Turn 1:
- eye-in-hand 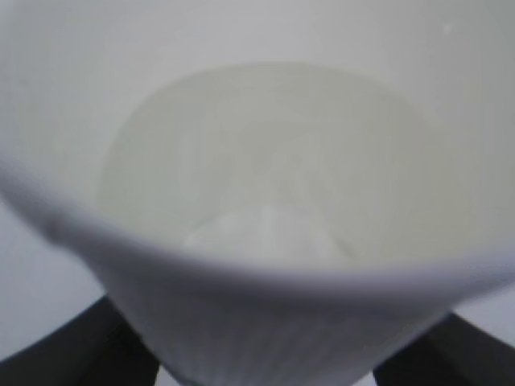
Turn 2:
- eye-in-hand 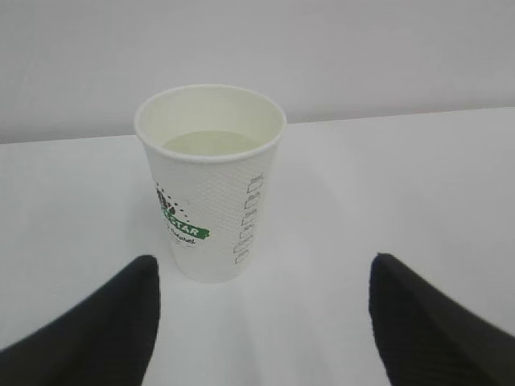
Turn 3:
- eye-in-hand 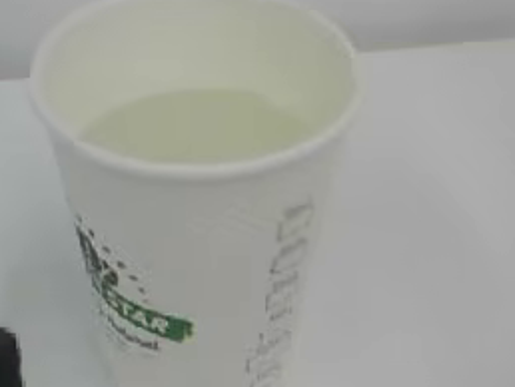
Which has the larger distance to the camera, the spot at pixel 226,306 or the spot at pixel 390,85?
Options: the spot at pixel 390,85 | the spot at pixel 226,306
the spot at pixel 390,85
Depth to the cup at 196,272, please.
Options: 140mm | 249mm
249mm
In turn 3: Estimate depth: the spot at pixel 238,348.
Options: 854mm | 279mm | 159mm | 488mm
279mm
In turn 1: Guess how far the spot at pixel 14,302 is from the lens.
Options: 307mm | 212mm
212mm
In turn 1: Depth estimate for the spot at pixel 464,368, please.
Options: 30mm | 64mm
64mm
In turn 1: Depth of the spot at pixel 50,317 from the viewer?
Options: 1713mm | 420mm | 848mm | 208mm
208mm
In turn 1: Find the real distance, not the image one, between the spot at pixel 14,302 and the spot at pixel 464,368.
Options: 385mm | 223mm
223mm
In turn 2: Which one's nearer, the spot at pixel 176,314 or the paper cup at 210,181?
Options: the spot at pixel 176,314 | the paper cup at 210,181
the paper cup at 210,181
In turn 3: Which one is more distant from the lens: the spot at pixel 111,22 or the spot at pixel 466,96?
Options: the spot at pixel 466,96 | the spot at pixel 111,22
the spot at pixel 466,96
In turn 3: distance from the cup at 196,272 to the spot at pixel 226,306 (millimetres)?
18mm
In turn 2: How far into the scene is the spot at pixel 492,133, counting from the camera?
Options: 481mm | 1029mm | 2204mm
481mm
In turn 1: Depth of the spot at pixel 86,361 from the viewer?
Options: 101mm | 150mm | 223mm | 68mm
68mm
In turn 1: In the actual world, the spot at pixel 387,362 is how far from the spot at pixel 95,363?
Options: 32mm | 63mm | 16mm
63mm
